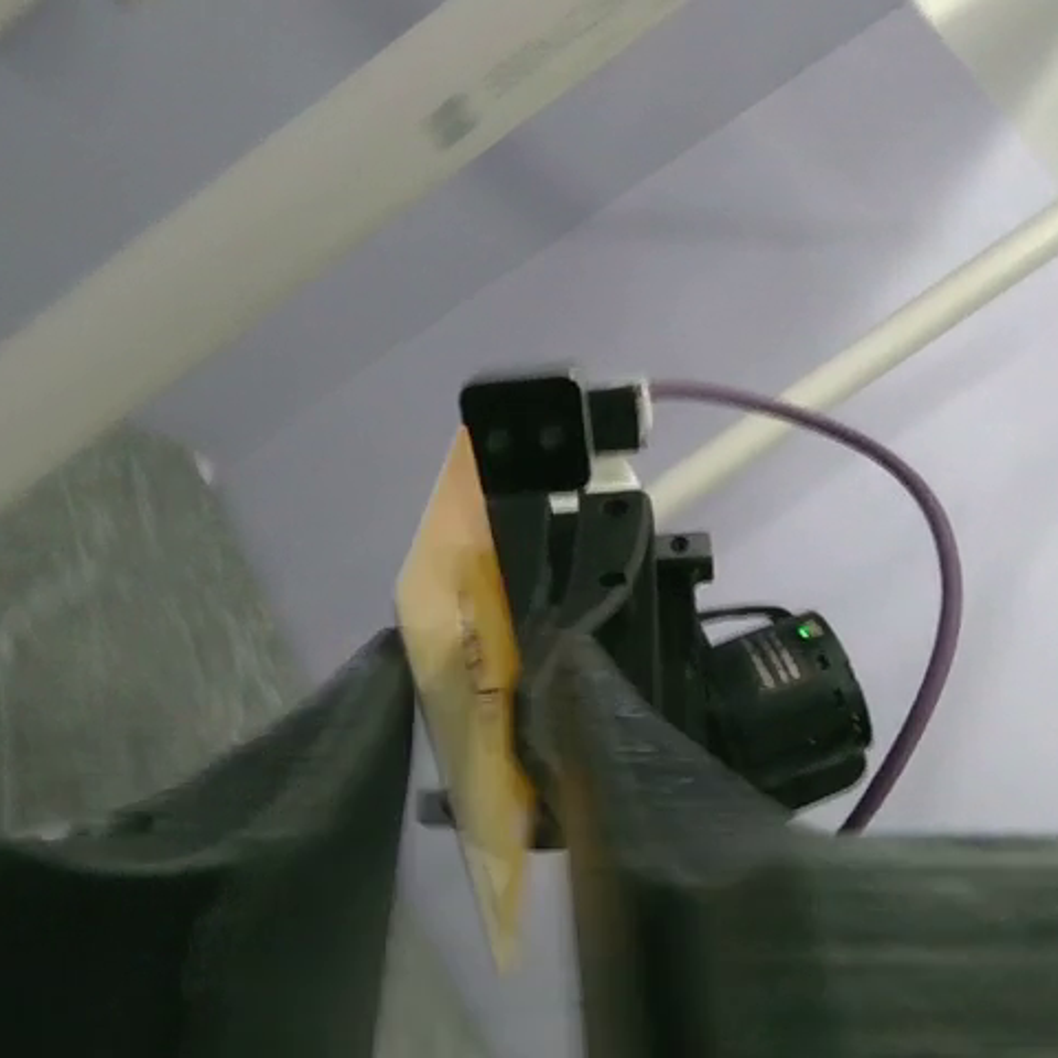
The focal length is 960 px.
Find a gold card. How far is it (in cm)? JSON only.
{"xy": [452, 594], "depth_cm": 15.1}
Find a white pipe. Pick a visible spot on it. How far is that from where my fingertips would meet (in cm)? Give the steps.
Where the fingertips would meet: pixel (485, 647), depth ≈ 14.9 cm
White pipe: pixel (490, 56), depth ≈ 16.5 cm
Forward = object depth − fingertip depth = 16.5 − 14.9 = 1.6 cm
Right of the fingertips ≈ 0.0 cm
Down from the fingertips ≈ -10.1 cm
Distance = √(forward² + right² + down²) = √(1.6² + 0.0² + (-10.1)²) = 10.2 cm
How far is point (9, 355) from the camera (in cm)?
18.1
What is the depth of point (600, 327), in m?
0.97
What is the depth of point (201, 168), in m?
0.70
